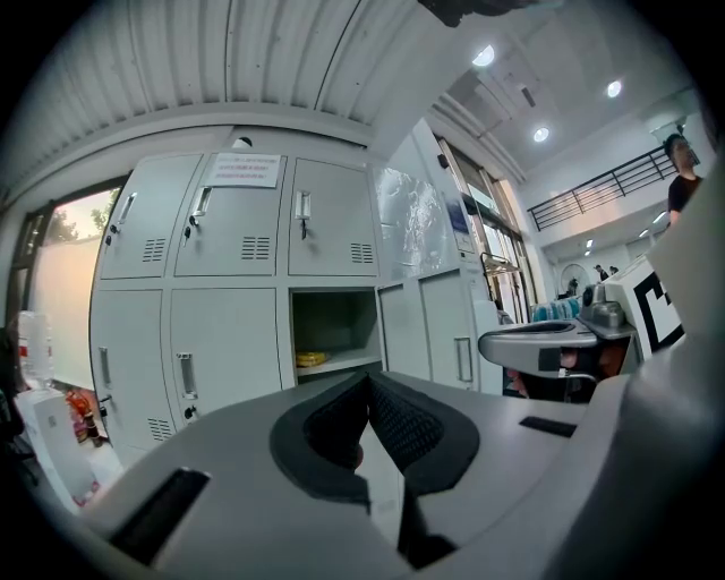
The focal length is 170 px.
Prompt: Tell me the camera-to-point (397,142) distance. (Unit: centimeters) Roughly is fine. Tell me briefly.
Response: I'd estimate 114 centimetres.

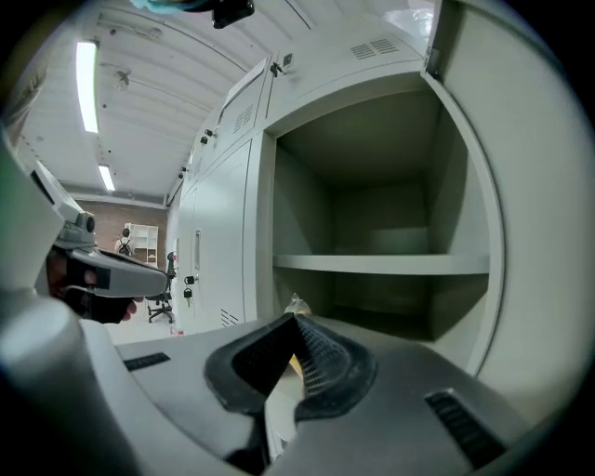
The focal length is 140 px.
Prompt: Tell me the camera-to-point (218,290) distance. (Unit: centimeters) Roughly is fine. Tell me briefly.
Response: I'd estimate 24 centimetres.

